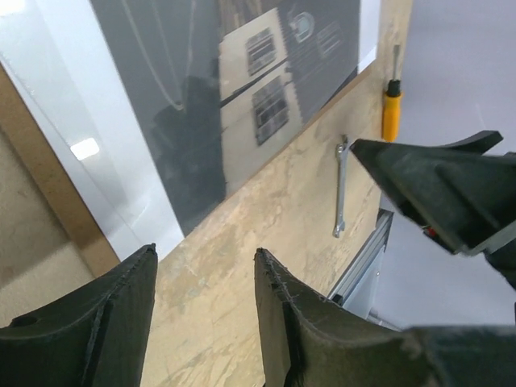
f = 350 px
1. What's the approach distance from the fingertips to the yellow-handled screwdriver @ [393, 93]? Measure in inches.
10.1 in
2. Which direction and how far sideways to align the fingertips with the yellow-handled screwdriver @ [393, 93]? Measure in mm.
right: 196 mm
